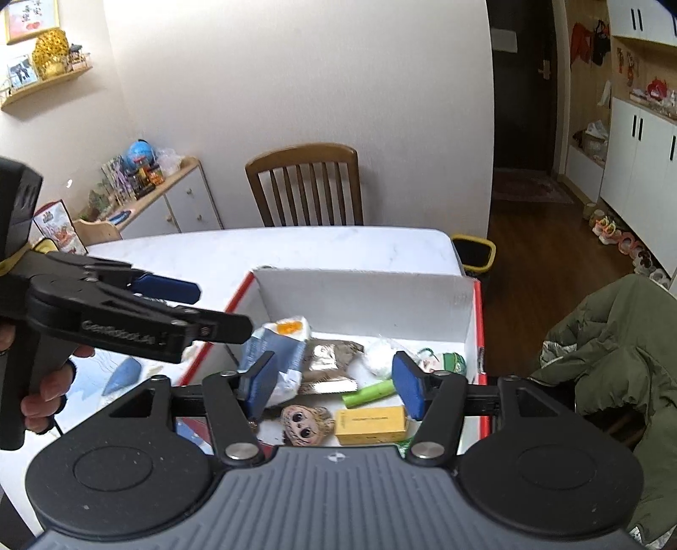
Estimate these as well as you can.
The depth of the spot at pixel (374, 361) is 36.4cm.
Relative to the camera, the spot at pixel (255, 151) sits at a depth of 124.3cm.
The Euclidean distance from the spot at pixel (255, 151) to the spot at pixel (321, 85) measures 40.5cm.
From the spot at pixel (297, 386) to the spot at pixel (129, 329) it is 22.1cm.
Of the spot at pixel (321, 85) and the spot at pixel (297, 386), the more remote from the camera is the spot at pixel (321, 85).
Measured from the camera, the farther of the spot at pixel (129, 329) and the spot at pixel (261, 155) is the spot at pixel (261, 155).
